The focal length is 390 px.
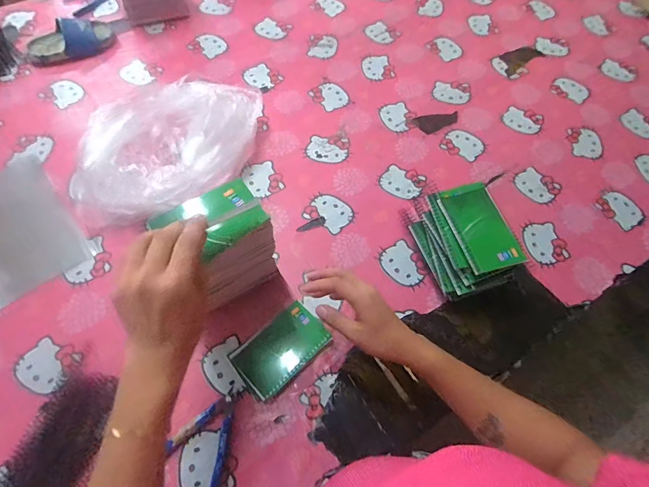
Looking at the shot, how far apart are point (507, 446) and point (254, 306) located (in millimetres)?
388

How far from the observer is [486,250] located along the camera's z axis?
1.856ft

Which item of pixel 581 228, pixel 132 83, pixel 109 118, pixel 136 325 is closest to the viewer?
pixel 136 325

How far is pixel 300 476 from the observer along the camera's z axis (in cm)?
51.3

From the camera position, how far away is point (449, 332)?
2.014 ft

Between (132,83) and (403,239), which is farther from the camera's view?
(132,83)

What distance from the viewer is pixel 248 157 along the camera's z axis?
73.6cm

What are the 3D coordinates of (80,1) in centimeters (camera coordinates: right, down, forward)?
(-59.5, -59.1, 95.2)

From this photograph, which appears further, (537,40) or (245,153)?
(537,40)

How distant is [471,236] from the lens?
568 mm

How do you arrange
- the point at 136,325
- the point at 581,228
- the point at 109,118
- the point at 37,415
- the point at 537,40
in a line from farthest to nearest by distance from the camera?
the point at 537,40, the point at 581,228, the point at 109,118, the point at 37,415, the point at 136,325

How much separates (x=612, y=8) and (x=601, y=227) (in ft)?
2.687

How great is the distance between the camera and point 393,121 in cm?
81.4

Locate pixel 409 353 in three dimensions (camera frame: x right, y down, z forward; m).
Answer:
(0.102, 0.131, 0.464)

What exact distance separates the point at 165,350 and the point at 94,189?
41.5 cm

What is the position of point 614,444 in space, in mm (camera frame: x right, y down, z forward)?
(1094, 760, 1474)

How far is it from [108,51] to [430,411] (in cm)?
98.3

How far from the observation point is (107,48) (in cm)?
88.6

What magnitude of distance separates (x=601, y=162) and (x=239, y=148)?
0.718m

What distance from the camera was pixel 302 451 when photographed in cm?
52.7

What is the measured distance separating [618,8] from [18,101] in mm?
1540

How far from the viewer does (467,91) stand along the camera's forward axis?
2.876ft

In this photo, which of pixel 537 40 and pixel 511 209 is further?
pixel 537 40
